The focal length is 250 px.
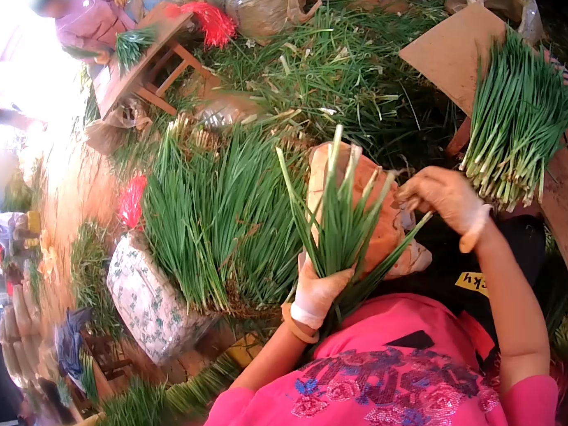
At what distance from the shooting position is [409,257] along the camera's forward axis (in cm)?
43.2

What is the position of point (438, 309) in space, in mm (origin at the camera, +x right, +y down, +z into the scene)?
(245, 151, 325)

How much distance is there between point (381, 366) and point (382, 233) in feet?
0.85

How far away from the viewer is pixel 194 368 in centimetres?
98.9

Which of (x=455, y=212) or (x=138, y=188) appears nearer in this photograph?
(x=455, y=212)

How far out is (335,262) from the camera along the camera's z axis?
35.1cm

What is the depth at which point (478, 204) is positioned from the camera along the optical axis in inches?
9.34

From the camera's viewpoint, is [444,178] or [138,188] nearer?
[444,178]

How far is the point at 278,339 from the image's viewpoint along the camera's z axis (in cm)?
34.5

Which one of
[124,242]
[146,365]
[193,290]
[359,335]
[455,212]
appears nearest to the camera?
[455,212]

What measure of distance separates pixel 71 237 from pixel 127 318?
1.30 meters

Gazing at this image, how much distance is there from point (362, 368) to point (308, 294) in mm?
139

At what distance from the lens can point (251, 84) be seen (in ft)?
2.87

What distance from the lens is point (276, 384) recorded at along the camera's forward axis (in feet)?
0.72

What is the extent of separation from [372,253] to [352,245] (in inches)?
3.42

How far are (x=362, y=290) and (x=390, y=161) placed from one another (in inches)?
19.46

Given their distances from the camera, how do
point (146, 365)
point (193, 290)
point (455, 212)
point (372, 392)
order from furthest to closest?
point (146, 365) → point (193, 290) → point (455, 212) → point (372, 392)

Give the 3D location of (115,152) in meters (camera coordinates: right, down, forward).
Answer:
(-1.091, -0.405, 1.347)

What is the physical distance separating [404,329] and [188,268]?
2.205ft

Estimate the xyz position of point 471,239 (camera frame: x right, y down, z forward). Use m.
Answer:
(0.217, 0.029, 0.232)

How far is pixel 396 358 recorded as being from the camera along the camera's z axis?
0.23 m

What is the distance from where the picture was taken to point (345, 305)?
0.38m
